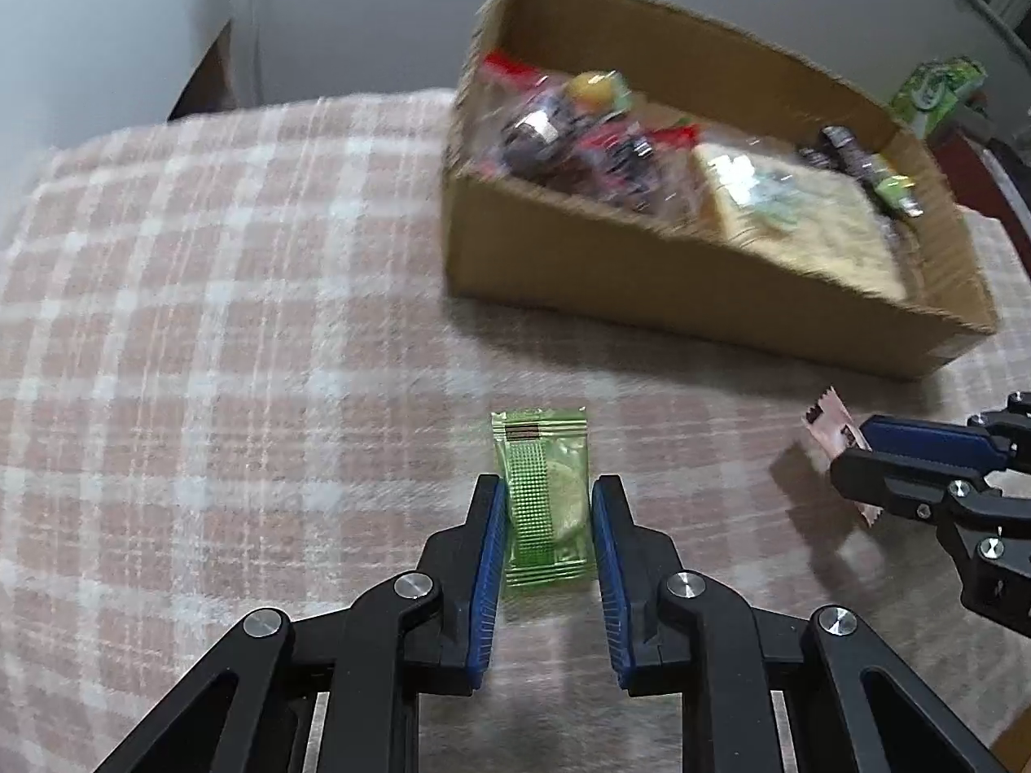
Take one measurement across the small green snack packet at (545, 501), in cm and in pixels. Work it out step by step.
Real span ≈ 4.4 cm
Edge pixels: (537, 408), (552, 582)
Apparent span = sqrt((552 - 537)^2 + (582 - 408)^2) = 175 px
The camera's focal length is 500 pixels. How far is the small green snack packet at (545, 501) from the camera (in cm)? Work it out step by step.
Distance from the camera = focal length * real span / apparent span = 500 * 4.4 / 175 = 12.6 cm
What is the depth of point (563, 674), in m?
0.132
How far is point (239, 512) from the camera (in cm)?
13.2
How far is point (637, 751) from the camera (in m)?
0.124
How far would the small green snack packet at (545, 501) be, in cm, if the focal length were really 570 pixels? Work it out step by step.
Distance from the camera = focal length * real span / apparent span = 570 * 4.4 / 175 = 14.3 cm
